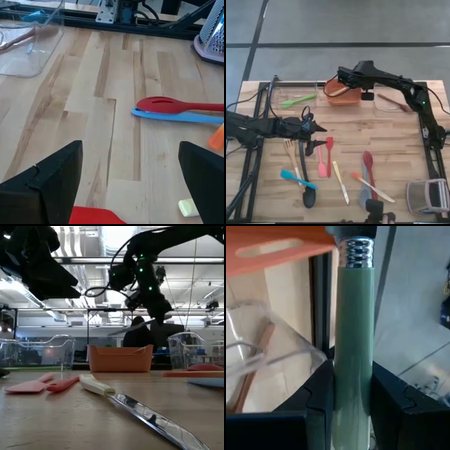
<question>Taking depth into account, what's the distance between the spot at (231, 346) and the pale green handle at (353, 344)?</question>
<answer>Around 7.9 inches</answer>
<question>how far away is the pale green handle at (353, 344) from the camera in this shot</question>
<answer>Around 3.3 inches</answer>
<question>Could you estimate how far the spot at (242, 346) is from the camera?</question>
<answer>Around 9.6 inches</answer>
